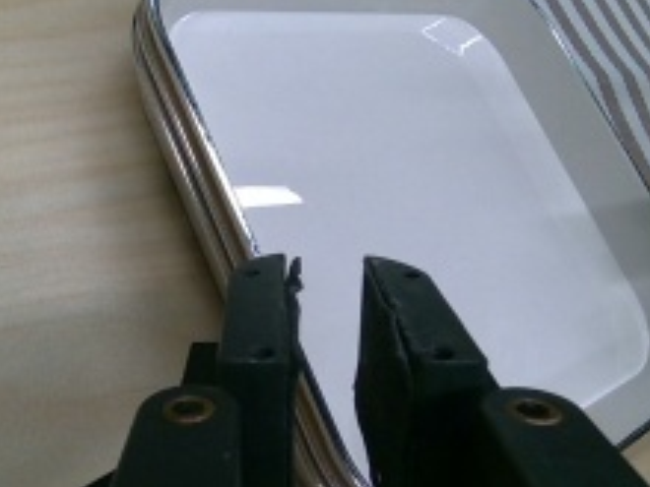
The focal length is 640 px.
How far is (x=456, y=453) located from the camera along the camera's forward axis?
0.244 feet

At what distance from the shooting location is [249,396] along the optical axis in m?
0.072

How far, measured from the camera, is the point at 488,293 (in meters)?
0.201

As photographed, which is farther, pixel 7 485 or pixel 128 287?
pixel 128 287

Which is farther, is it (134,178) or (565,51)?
(565,51)

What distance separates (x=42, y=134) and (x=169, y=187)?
0.033 meters

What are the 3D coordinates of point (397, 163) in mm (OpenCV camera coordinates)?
(22, -25, 204)

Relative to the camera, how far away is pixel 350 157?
0.193m

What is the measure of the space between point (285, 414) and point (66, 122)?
110 millimetres

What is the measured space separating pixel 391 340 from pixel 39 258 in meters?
0.089

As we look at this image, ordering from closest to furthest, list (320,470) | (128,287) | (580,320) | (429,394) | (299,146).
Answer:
(429,394)
(320,470)
(128,287)
(299,146)
(580,320)

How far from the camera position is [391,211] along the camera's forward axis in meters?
0.194

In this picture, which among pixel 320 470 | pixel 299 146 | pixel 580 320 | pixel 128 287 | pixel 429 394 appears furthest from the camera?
pixel 580 320

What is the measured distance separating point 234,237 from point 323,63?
98mm

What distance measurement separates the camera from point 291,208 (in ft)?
0.570

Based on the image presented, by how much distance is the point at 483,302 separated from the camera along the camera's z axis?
0.649 ft

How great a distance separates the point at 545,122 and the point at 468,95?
2.9 centimetres

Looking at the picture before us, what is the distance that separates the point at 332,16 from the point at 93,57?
0.082 metres

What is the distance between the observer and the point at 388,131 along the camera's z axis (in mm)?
208

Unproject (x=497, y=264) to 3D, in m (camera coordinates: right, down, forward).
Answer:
(0.055, 0.007, 0.209)

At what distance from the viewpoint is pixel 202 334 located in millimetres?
148

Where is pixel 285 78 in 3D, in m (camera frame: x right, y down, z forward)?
(-0.012, -0.049, 0.193)

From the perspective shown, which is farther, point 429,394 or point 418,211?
point 418,211
